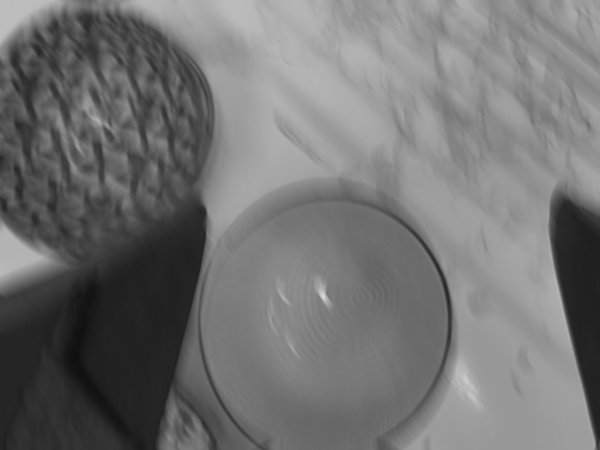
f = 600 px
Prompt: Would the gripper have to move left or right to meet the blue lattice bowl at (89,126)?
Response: Hmm, left.

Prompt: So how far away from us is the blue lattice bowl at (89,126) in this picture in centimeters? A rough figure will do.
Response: Somewhere near 32 cm.

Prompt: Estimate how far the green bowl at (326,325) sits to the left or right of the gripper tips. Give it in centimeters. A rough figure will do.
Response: It's 3 cm to the left.

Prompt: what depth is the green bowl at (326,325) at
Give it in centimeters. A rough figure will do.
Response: Its depth is about 30 cm.

